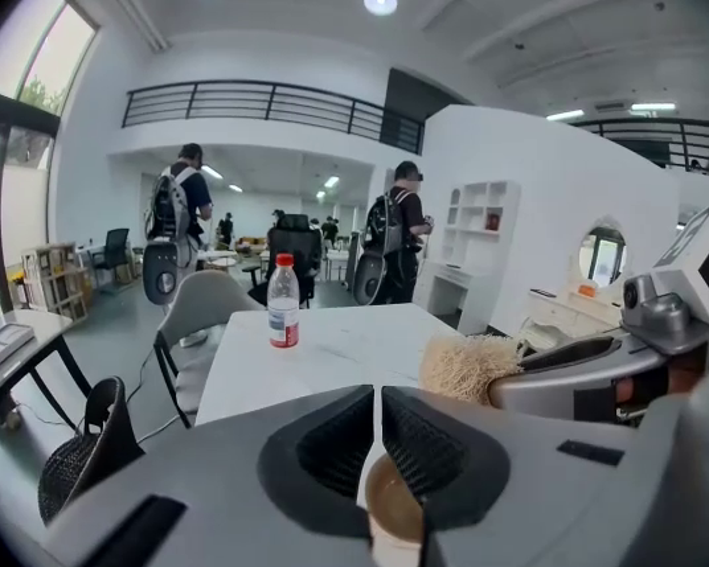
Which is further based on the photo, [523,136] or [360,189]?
[360,189]

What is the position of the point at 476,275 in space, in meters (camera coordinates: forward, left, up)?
(1.867, -1.285, 0.089)

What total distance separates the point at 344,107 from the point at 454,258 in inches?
137.04

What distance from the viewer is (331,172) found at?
4476 mm

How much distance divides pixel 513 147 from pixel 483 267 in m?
1.624

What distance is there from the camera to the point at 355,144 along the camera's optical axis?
3.228 metres

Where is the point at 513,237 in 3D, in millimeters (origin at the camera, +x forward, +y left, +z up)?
(1872, -1842, 559)

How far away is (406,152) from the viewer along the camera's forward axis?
3.476m

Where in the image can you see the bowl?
[396, 505]

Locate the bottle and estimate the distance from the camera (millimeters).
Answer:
[283, 303], 377 millimeters

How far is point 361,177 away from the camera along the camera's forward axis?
462.2 centimetres

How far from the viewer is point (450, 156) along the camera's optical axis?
110.26 inches

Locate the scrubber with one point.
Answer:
[468,365]

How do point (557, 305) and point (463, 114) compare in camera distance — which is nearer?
point (557, 305)

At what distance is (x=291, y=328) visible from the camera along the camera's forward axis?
15.49 inches

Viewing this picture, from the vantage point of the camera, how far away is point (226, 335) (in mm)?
468

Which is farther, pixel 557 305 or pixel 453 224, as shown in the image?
pixel 453 224

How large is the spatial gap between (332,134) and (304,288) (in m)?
2.985

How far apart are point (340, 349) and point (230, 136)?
3.907m

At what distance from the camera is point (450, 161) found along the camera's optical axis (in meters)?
2.811
